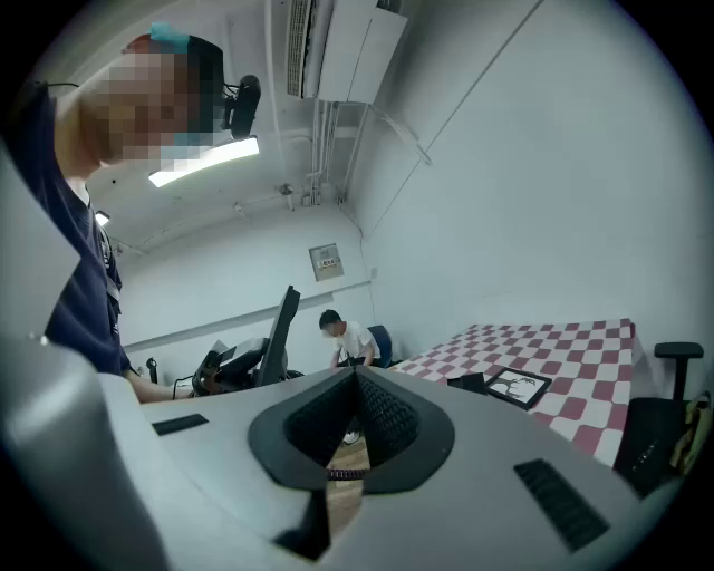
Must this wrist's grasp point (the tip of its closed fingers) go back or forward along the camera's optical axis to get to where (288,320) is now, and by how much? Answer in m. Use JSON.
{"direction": "forward", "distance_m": 0.100}

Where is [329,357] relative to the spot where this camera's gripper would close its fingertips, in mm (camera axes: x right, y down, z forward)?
(-424, 1121, 2412)

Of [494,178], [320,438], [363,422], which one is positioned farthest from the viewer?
[494,178]

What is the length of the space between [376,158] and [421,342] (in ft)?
7.359

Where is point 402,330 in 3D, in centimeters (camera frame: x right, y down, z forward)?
(63.8, 67.2, 229.2)

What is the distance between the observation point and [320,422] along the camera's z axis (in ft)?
0.226

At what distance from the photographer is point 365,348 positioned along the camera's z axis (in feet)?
5.489

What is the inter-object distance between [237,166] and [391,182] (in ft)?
6.569

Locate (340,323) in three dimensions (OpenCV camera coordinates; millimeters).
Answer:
(-167, 422, 1708)

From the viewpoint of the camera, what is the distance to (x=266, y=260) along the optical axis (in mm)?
2495

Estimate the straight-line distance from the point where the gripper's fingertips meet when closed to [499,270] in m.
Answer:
1.141

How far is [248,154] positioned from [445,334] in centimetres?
260.5

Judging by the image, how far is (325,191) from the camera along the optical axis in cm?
261.8

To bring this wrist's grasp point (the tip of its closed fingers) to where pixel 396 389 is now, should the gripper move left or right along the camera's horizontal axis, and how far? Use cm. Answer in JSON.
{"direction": "right", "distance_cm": 2.7}

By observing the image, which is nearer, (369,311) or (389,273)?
(389,273)

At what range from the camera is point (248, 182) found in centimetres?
200.0

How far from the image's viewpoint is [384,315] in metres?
2.732

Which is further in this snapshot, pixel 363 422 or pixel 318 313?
pixel 318 313

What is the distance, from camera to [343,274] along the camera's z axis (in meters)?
2.739

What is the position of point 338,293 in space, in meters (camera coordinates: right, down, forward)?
(-0.297, 0.173, 2.704)

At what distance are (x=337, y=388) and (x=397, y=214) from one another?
1.872m

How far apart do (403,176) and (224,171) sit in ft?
7.434

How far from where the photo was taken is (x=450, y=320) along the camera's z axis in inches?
53.49

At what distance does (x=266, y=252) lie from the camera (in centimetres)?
251.2

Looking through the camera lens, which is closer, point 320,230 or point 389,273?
point 389,273

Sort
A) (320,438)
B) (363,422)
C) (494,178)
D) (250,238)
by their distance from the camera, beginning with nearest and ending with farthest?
(320,438)
(363,422)
(494,178)
(250,238)

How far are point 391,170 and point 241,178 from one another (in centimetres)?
204.7
